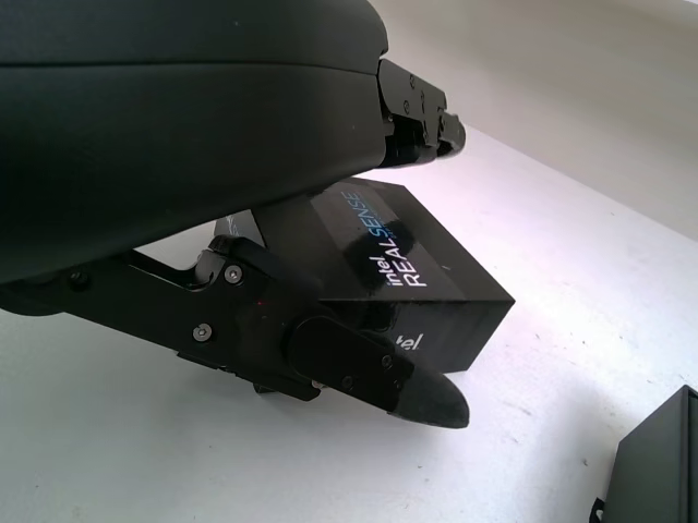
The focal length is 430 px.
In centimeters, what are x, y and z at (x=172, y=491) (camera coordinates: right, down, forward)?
(-4.8, 6.4, 11.6)

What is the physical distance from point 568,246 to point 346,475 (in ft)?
0.90

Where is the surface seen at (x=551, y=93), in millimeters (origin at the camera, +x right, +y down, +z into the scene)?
(227, -184, 475)

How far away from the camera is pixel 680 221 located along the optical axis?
0.45m

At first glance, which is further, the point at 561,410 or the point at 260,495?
the point at 561,410

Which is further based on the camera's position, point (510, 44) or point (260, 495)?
point (510, 44)

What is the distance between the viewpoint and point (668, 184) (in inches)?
17.73

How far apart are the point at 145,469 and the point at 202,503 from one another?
1.9 cm

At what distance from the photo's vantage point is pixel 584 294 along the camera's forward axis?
0.28 meters

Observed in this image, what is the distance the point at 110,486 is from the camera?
0.11m

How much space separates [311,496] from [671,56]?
50.0 centimetres

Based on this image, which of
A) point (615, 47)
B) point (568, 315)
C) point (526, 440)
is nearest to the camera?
point (526, 440)

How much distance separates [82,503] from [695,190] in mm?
565

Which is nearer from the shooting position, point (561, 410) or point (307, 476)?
point (307, 476)

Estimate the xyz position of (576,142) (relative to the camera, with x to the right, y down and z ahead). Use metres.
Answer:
(0.256, -0.130, 0.477)

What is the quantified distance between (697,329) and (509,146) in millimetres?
287

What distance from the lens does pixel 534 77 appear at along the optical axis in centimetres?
47.7

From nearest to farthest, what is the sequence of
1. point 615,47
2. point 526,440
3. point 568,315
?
point 526,440, point 568,315, point 615,47

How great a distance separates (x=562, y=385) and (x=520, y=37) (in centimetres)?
41.1

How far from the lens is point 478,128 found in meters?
0.53

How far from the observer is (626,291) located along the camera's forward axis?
30.6 cm

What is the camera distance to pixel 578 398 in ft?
0.67

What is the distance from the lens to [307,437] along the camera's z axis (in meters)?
0.14
